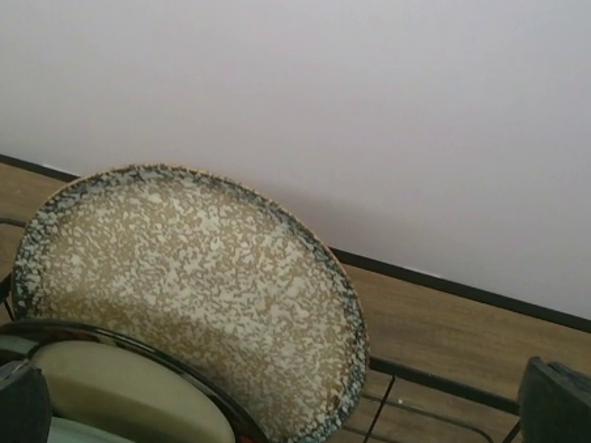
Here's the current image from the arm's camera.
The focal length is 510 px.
The camera sees point (x=190, y=271) at a depth of 360 mm.
Taking depth into account, point (x=39, y=25) and point (x=460, y=17) are 463 mm apart.
Between point (x=262, y=145) and point (x=238, y=28), the nearer to the camera turns out to be point (x=238, y=28).
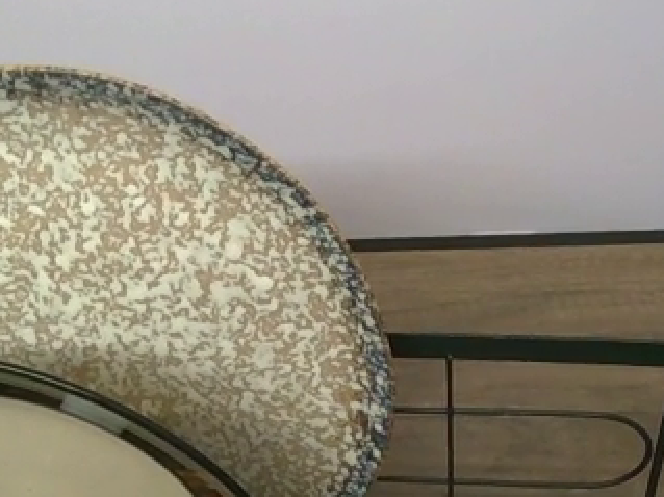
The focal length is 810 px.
The camera sees point (x=42, y=460) at a depth of 329 mm.
Taking depth into account, point (x=648, y=242) and point (x=40, y=360) are 453 mm apart.
Between point (x=128, y=308) and point (x=350, y=223), the nearer to the camera turns out to be point (x=128, y=308).
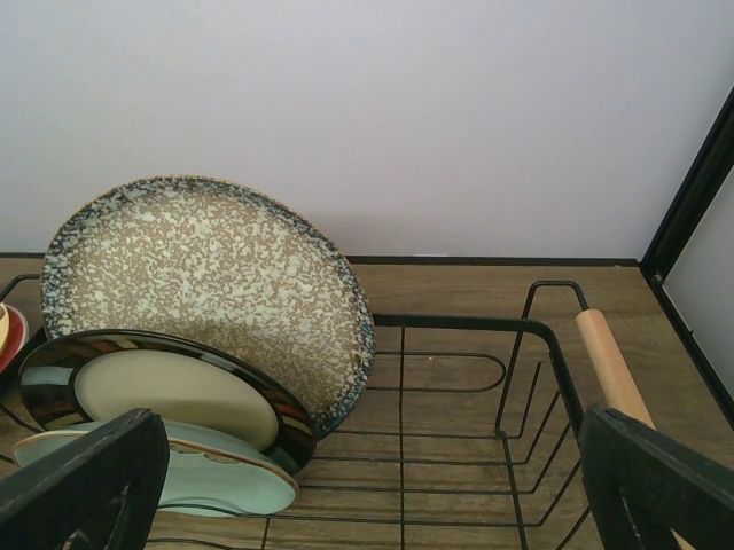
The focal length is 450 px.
The camera sees point (x=622, y=371) at a depth of 271 mm.
Taking depth into account, point (x=531, y=409) and point (x=75, y=37) are 642 mm apart.
Between point (x=531, y=409) and point (x=235, y=532), the nearer to the camera turns out to be point (x=235, y=532).
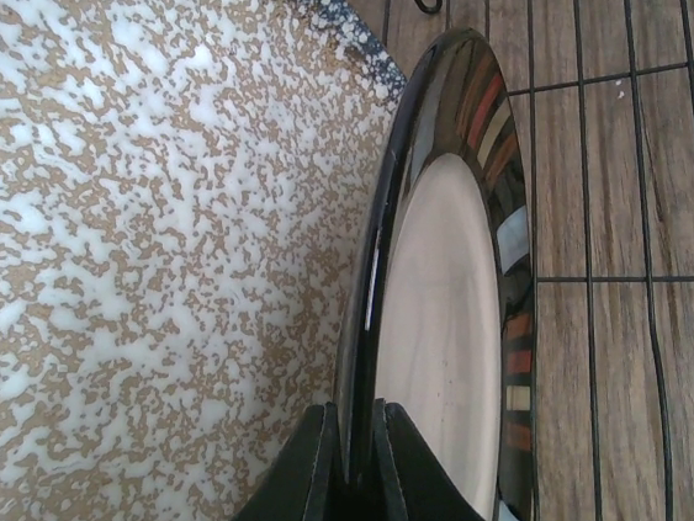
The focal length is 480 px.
The camera sees point (x=567, y=331) at a depth of 258 mm.
Taking depth into account, point (x=125, y=160) and point (x=239, y=419) are 86 mm apart.
Between point (x=30, y=267) and point (x=594, y=249), the nearer to the camera turns out to be point (x=30, y=267).
